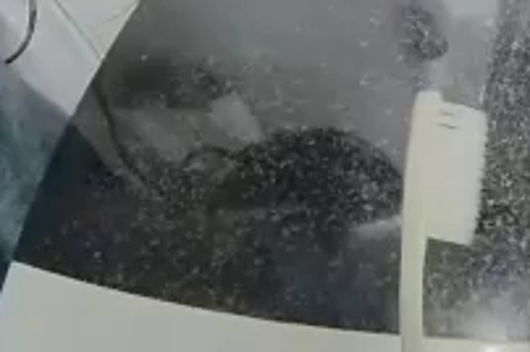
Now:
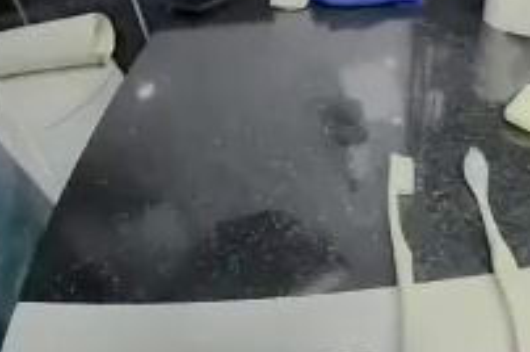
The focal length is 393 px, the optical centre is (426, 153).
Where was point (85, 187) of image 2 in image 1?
[95, 119]
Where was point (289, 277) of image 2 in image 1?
[280, 291]
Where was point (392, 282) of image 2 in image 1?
[403, 327]
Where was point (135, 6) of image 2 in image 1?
out of view
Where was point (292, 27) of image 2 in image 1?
out of view
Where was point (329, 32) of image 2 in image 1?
out of view
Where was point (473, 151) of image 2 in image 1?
out of view
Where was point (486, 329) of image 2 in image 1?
out of view
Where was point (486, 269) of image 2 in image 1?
out of view
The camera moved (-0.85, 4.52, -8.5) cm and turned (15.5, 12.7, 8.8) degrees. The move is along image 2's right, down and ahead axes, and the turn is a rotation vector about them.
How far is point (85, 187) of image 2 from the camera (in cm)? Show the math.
Match in image 1: (95, 119)
Lens distortion: too large to triangulate
Estimated depth ≈ 23.3 cm
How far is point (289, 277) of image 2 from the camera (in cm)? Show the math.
Match in image 1: (280, 291)
Lens distortion: too large to triangulate
Estimated depth ≈ 21.1 cm
